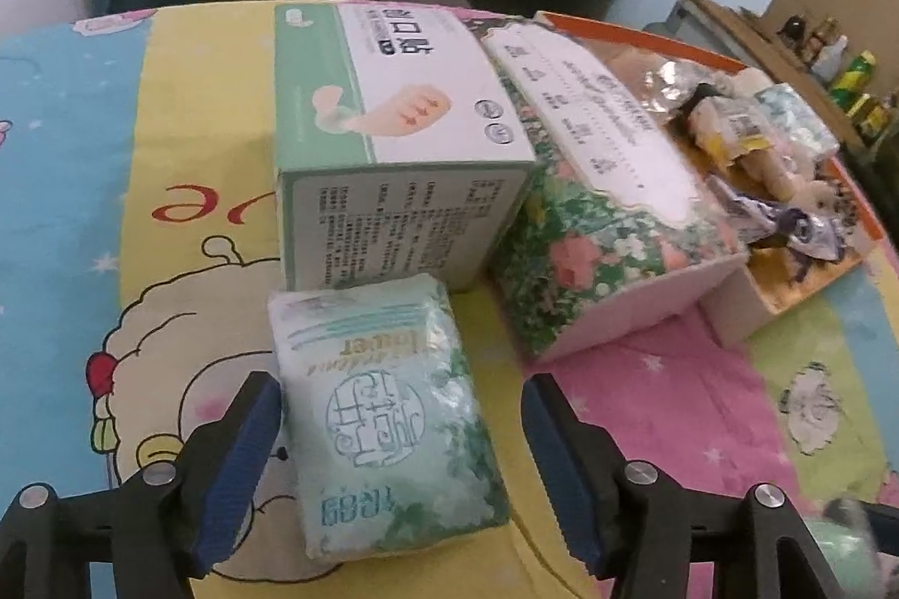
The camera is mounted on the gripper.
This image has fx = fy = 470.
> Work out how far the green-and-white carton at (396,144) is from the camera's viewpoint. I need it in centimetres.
roughly 10.8 centimetres
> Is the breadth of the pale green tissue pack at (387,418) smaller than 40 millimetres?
no
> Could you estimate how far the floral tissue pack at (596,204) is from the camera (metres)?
roughly 0.127 metres
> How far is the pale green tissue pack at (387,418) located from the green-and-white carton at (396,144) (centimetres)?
roughly 6.7 centimetres
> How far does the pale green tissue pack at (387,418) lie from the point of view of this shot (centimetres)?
roughly 11.0 centimetres
